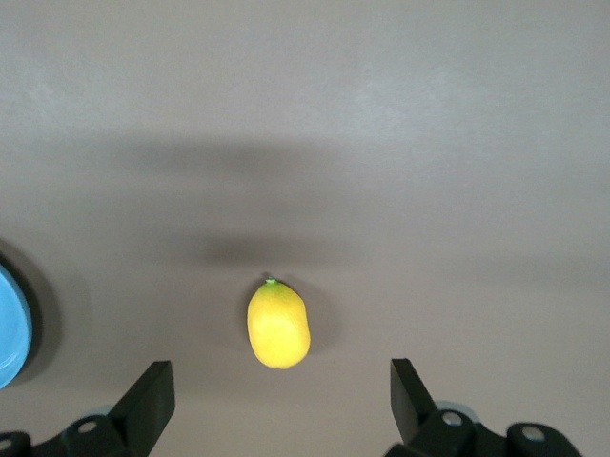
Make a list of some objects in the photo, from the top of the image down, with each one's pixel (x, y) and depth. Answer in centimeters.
1. blue plate: [15, 319]; 39.3 cm
2. yellow lemon: [279, 336]; 33.7 cm

